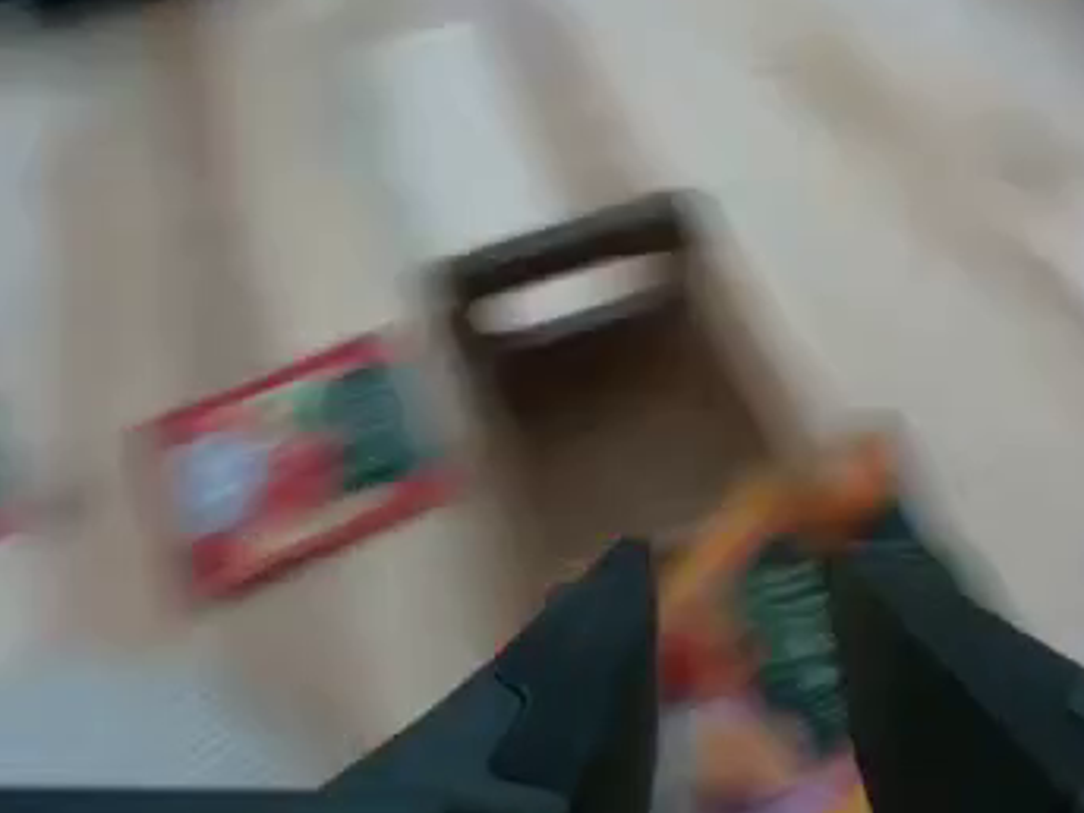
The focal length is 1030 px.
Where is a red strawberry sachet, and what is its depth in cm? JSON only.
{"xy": [291, 458], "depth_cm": 28.7}
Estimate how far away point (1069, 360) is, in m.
0.289
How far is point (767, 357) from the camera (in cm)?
23.8
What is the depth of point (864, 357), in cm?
29.6
